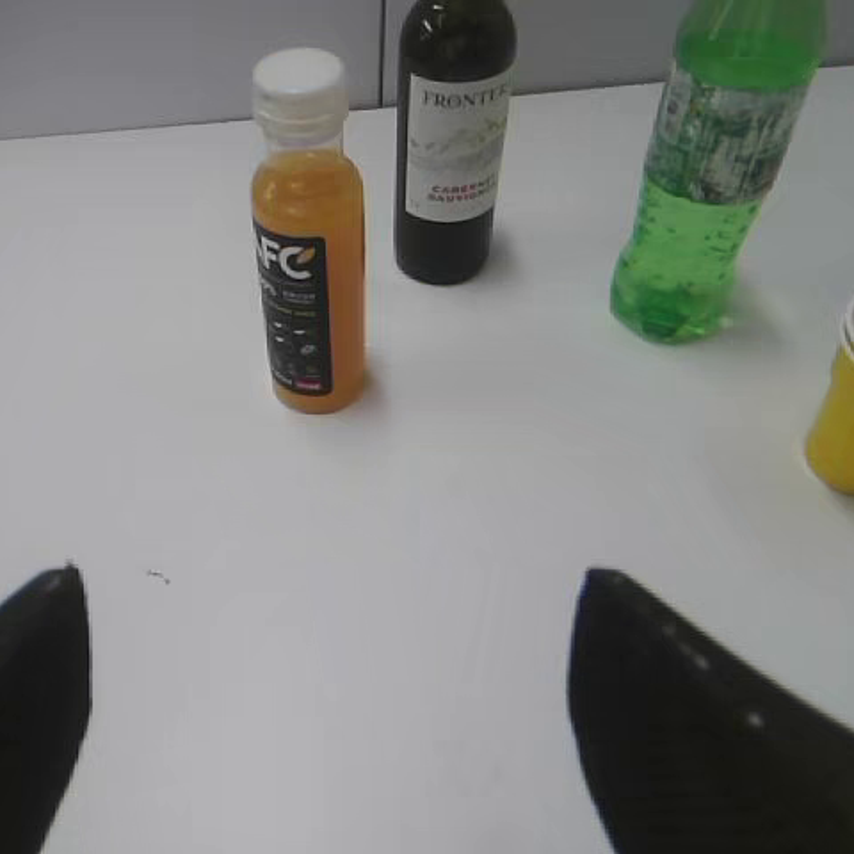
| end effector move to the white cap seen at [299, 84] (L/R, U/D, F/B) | Left: 0 inches, then up: 3 inches, then forward: 10 inches. |
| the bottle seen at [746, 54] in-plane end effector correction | Right: 7 inches, then up: 3 inches. |
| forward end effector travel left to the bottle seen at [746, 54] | 11 inches. |
